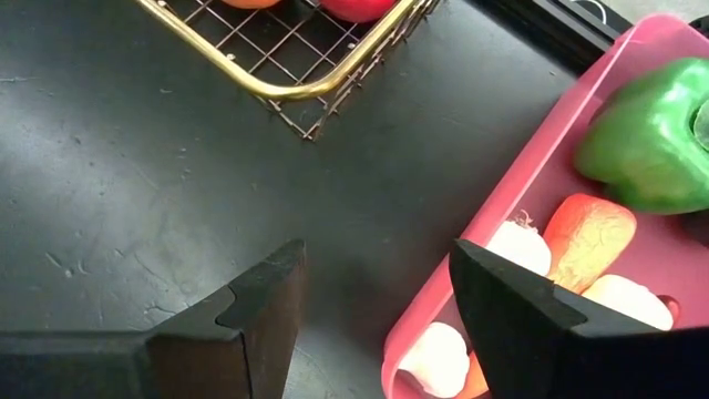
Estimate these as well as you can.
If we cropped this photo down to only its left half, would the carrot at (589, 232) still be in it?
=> no
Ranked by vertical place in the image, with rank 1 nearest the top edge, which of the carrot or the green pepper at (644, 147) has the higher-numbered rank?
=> the carrot
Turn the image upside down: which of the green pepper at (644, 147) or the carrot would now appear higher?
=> the carrot
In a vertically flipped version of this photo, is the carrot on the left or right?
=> right
